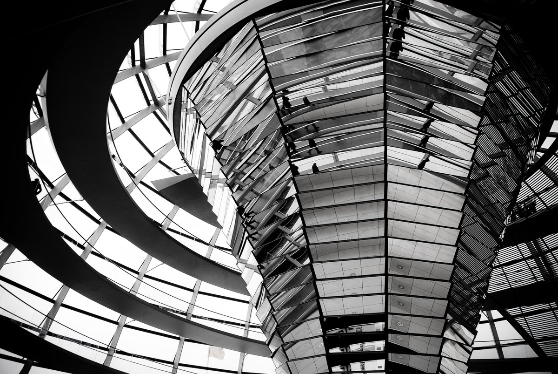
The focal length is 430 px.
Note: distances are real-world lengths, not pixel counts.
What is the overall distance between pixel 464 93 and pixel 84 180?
40.4 feet

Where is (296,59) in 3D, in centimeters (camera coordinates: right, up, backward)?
(45, 318, -1073)

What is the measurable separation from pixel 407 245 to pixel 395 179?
1.84 m

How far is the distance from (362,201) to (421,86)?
10.9ft

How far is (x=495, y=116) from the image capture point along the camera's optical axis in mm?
11930

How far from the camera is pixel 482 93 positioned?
11008mm

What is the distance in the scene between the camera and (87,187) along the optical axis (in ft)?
49.9

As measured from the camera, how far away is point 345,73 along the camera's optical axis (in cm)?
1081

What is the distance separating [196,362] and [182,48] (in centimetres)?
1687

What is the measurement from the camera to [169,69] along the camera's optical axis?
17328 mm

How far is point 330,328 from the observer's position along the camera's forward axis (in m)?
11.8

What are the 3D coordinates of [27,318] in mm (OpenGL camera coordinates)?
(-9296, -4850, -15898)

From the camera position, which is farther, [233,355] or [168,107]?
[233,355]

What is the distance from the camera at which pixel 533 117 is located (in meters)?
12.6

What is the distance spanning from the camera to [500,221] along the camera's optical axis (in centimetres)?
1380

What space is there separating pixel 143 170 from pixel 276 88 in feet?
35.7

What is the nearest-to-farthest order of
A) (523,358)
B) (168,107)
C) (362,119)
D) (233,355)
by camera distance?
(362,119) < (168,107) < (523,358) < (233,355)

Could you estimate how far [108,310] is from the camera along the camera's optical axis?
73.6 feet

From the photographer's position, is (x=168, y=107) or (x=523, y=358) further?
(x=523, y=358)

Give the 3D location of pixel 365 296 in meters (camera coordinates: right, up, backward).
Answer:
(2.32, -2.93, -11.49)

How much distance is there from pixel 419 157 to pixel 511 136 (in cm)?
343

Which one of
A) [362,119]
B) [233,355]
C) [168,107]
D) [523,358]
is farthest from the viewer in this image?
[233,355]

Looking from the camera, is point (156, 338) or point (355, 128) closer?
point (355, 128)
